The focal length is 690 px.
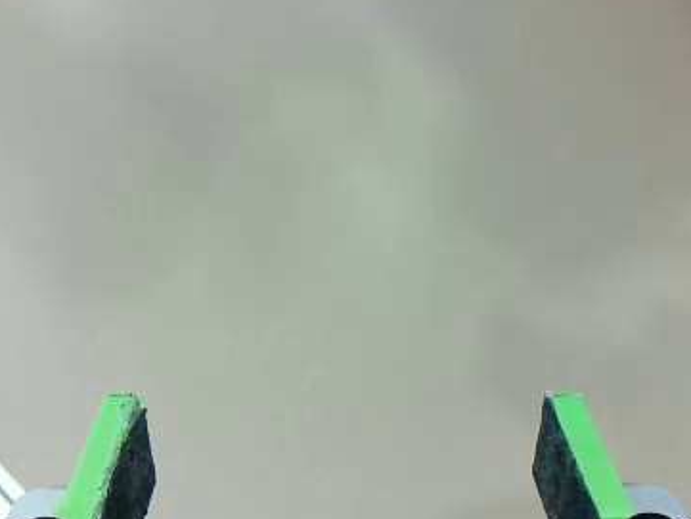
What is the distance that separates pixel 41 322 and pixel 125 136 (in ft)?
0.413

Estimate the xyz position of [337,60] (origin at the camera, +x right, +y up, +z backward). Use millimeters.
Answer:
(-6, 124, -419)

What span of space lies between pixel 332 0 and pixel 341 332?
209 mm

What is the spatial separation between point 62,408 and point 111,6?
258mm

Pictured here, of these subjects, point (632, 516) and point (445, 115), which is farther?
point (445, 115)

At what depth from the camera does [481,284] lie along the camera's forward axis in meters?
0.398

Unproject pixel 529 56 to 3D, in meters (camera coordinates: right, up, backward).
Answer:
(0.117, 0.130, -0.418)

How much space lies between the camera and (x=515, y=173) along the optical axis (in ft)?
1.336

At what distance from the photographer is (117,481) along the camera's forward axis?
11.6 cm

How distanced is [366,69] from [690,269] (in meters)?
0.239

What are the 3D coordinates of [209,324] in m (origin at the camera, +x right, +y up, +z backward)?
(-0.080, -0.038, -0.399)

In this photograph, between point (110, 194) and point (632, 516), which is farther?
point (110, 194)

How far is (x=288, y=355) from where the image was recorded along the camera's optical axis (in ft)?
1.295

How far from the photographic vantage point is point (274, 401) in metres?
0.392

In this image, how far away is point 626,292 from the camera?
39.6cm

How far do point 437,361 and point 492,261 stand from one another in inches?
2.64

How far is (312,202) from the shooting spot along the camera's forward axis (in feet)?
1.334

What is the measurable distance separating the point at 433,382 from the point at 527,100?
0.182 m

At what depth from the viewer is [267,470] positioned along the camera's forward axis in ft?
1.267

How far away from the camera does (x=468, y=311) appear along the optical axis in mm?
396

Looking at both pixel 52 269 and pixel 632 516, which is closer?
pixel 632 516
